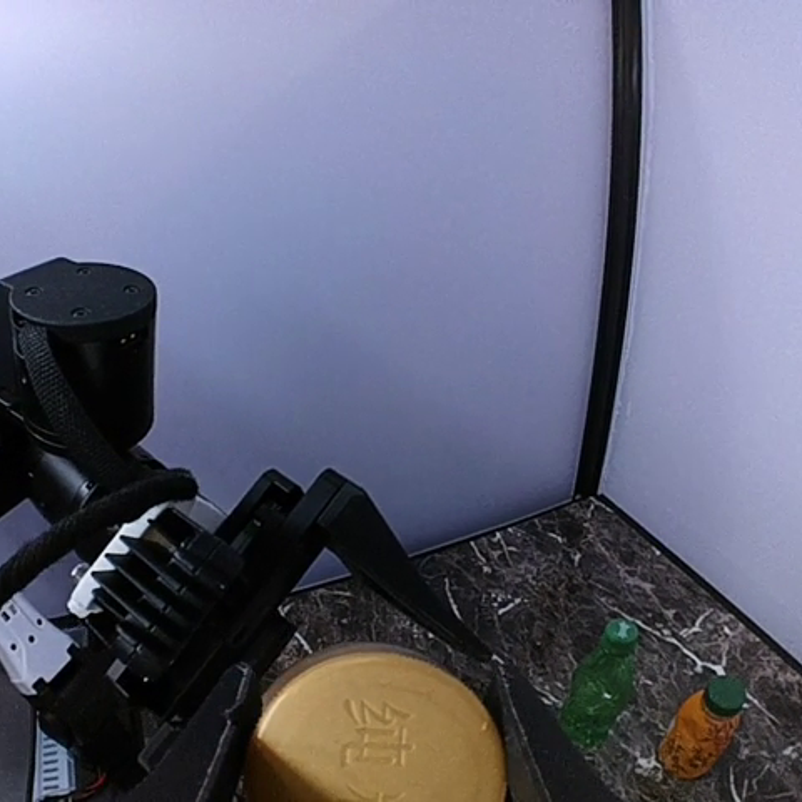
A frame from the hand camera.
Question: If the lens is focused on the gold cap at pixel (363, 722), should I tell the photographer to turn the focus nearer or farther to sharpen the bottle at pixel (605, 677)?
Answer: Farther.

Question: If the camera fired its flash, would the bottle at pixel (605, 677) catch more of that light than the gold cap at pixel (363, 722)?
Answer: No.

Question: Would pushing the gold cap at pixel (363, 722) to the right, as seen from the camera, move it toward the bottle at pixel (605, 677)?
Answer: Yes.

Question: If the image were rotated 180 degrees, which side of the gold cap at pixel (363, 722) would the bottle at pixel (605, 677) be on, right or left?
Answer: Left.

